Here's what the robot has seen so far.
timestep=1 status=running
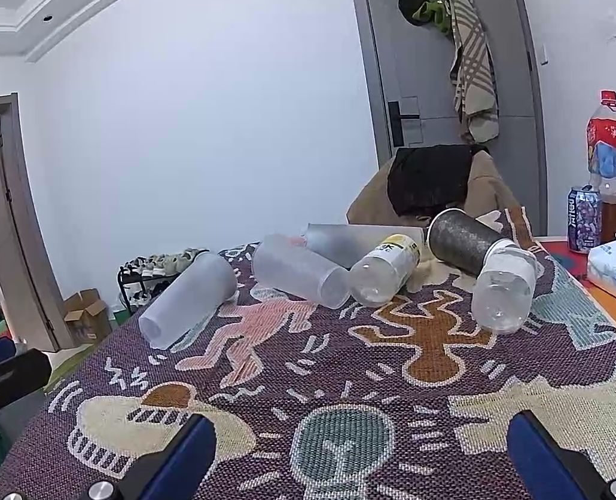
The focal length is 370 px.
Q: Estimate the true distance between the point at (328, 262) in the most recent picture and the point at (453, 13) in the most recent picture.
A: about 1.64 m
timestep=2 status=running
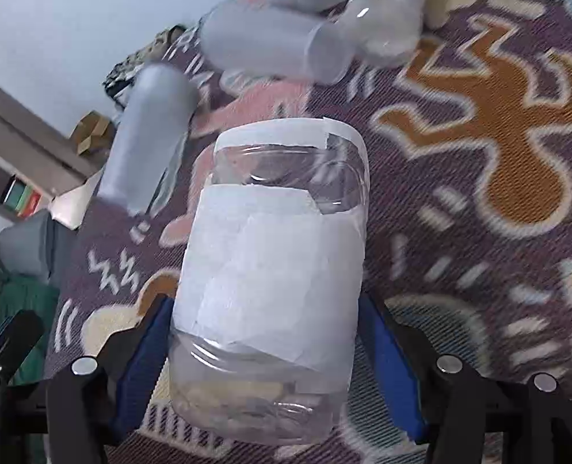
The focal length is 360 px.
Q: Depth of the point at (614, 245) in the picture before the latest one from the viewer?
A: about 0.37 m
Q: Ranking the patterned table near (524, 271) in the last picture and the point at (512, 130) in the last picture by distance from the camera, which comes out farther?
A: the point at (512, 130) in the last picture
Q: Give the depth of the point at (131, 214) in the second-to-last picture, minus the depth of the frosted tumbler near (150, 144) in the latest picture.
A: 1.91 m
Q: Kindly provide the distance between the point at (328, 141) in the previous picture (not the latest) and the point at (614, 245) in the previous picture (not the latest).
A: about 1.63 m
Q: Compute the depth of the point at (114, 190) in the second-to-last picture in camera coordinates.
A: about 2.23 m
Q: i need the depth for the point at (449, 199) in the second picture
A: about 0.19 m
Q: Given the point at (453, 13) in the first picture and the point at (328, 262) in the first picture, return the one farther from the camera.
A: the point at (453, 13) in the first picture
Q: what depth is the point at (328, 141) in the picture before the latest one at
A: about 1.87 m
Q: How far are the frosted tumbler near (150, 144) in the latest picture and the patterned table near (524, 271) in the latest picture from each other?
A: about 0.35 m
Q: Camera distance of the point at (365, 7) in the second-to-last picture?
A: about 1.60 m
